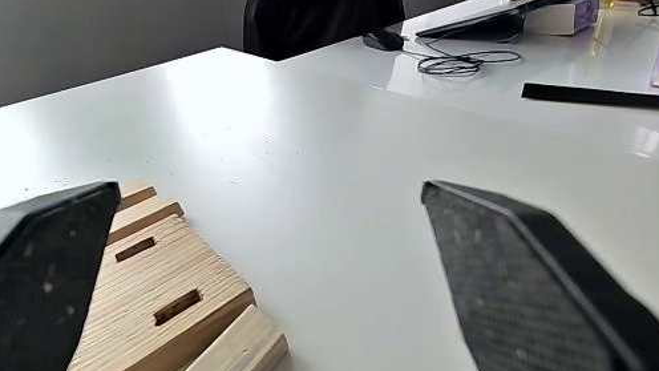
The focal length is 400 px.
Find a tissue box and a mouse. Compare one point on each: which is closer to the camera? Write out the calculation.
Tissue box: at (567, 17), depth: about 79.2 cm
Mouse: at (381, 37), depth: about 88.1 cm
Comparison: 79.2 < 88.1
Closer to the camera: tissue box
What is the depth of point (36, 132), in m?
0.691
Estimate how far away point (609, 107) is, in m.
0.534
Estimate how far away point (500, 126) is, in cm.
51.8
